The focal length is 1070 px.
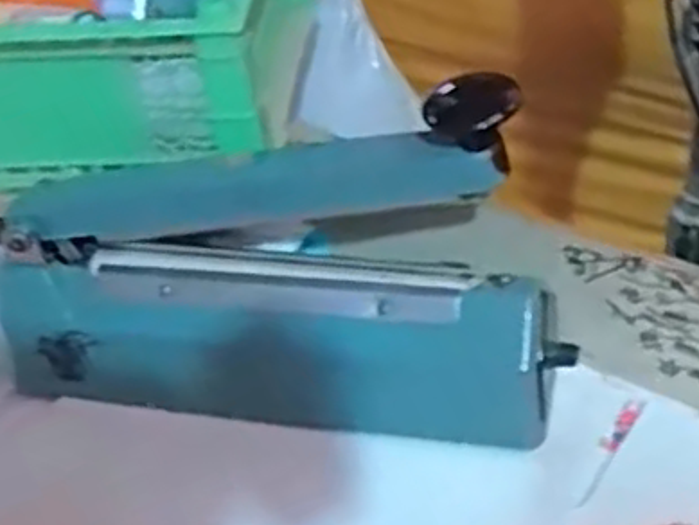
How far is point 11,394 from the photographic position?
0.628 m

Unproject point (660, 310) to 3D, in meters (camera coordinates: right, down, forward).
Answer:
(0.163, 0.025, 0.554)

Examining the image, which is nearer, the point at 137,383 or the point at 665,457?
the point at 665,457

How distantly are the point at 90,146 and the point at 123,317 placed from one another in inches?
3.91

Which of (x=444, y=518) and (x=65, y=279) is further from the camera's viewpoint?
(x=65, y=279)

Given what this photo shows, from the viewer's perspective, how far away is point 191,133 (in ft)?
1.932

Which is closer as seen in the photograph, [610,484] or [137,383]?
[610,484]

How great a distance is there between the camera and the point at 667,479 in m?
0.542

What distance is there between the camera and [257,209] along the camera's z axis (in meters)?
0.544

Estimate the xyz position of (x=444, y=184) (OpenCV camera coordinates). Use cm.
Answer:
(4.5, -3.6, 50.0)

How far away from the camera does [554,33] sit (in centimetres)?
94.6

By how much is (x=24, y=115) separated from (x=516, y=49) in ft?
1.717

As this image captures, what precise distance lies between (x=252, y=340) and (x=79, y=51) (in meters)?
0.171

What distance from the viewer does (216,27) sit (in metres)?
0.538

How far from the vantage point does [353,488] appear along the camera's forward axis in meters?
0.546

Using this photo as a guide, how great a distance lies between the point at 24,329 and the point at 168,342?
0.277ft

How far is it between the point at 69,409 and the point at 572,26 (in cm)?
54.9

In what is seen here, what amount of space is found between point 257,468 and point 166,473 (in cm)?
5.2

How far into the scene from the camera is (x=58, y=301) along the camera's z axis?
59.1 cm

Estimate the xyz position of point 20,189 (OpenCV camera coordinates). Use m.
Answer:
(-0.184, -0.040, 0.611)

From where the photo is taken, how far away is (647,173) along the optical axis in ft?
3.453
